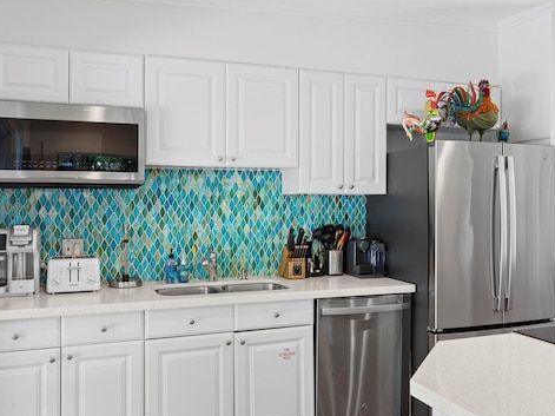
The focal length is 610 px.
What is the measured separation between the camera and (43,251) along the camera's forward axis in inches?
135

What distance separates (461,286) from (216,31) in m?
1.96

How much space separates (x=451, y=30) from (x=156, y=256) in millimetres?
2329

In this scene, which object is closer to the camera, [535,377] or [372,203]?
[535,377]

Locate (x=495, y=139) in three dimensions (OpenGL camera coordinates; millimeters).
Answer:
(1466, 460, -4037)

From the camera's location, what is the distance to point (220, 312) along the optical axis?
10.2ft

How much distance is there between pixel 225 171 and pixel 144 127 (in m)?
0.69

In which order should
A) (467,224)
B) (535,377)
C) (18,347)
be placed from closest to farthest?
(535,377), (18,347), (467,224)

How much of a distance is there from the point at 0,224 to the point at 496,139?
120 inches

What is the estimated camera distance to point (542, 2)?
3.53 m

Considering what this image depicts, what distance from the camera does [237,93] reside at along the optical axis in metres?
3.43

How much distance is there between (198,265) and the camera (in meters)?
3.72

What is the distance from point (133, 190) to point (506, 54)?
251cm

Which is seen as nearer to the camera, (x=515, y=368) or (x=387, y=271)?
(x=515, y=368)

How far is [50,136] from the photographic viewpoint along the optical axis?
309cm

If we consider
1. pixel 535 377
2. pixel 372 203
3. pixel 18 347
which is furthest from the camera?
pixel 372 203

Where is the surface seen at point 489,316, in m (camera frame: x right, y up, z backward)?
(1.19, -0.61, -3.34)

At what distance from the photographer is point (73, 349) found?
2.86m

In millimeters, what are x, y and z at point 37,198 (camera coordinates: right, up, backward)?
(-1309, 50, -3417)

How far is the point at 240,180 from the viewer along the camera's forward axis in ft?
12.5

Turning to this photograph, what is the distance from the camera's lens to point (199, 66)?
133 inches

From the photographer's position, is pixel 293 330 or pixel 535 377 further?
pixel 293 330

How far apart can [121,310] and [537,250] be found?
7.62 ft
